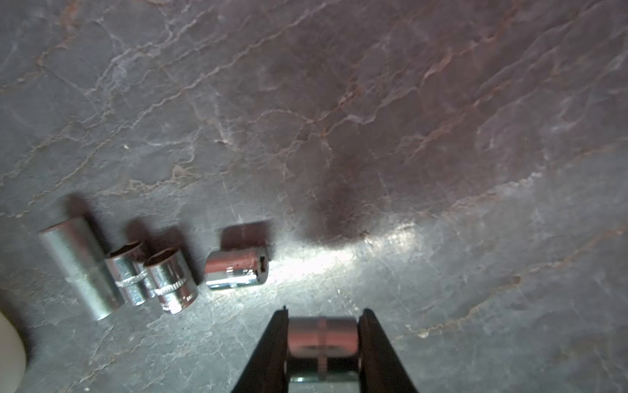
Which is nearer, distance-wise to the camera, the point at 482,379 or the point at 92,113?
the point at 92,113

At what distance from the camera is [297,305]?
13.7cm

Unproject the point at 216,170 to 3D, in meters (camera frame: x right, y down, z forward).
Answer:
(-0.046, -0.012, 0.117)

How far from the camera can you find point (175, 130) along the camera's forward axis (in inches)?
4.41

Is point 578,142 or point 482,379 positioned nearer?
point 578,142

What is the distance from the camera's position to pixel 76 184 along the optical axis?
0.403 feet

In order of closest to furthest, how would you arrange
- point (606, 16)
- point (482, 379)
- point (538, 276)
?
point (606, 16), point (538, 276), point (482, 379)

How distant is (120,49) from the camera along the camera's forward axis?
103 millimetres

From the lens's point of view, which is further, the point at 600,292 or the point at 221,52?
the point at 600,292

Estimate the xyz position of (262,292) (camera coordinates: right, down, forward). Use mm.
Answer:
(-28, 48, 136)

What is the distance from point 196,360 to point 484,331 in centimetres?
16.9

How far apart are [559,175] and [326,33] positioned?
0.389ft

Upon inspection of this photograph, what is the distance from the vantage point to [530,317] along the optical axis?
13.0cm

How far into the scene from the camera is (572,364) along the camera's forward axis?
0.139 m

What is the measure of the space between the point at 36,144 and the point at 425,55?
180 millimetres

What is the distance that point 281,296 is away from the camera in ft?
0.447

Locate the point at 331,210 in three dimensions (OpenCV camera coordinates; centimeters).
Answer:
(0.9, 0.6, 11.9)

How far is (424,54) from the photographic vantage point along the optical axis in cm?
9.6

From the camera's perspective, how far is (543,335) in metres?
0.134

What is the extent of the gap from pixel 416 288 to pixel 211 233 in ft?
0.364

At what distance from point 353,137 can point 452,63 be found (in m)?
0.048

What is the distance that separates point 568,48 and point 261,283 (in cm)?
15.8

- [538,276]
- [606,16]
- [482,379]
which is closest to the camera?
[606,16]
